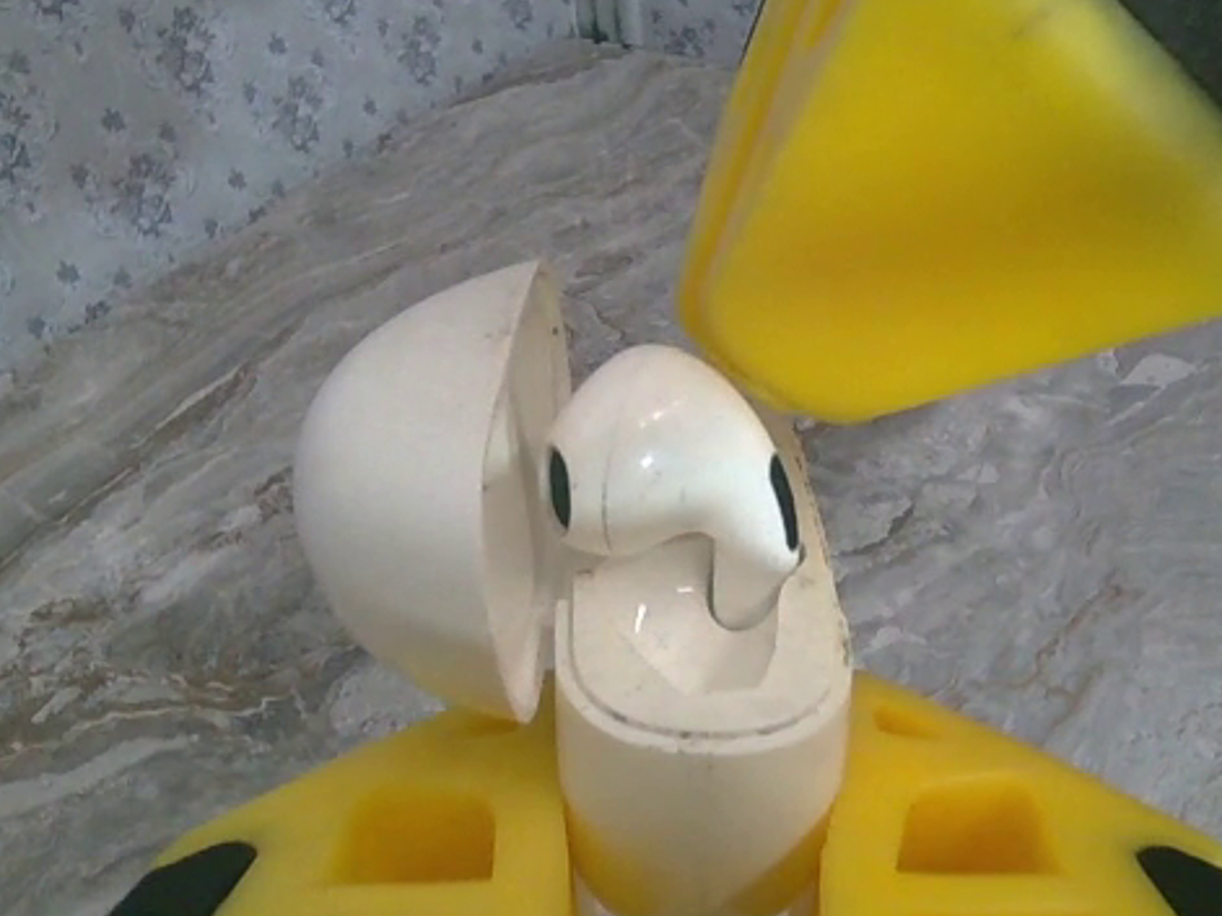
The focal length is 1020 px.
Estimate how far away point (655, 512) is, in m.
0.069
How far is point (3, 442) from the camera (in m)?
0.469
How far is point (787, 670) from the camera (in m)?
0.064
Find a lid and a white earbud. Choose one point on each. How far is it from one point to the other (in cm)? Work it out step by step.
Lid: pixel (431, 551), depth ≈ 5.8 cm
White earbud: pixel (660, 455), depth ≈ 7.0 cm
Offset across the image ≈ 1.4 cm
Depth offset = 7.0 - 5.8 = 1.2 cm
Straight-line distance = √(offset across the image² + depth offset²) = √(1.4² + 1.2²) = 1.8 cm
